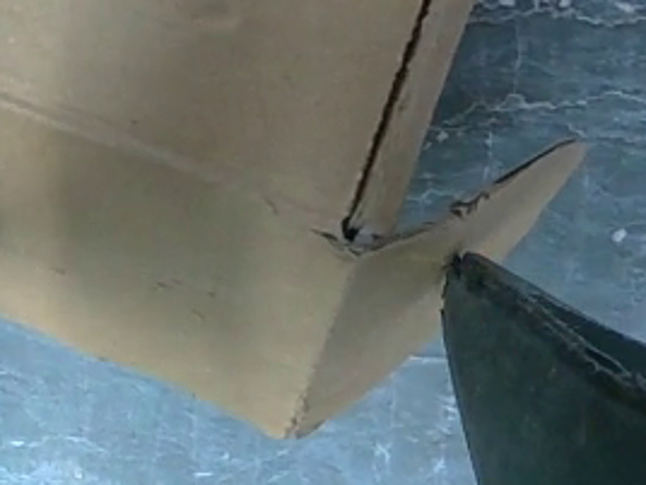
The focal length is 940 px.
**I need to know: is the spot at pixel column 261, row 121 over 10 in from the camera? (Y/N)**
N

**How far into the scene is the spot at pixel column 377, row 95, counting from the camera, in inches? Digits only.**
4.7

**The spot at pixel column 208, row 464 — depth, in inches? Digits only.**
8.9

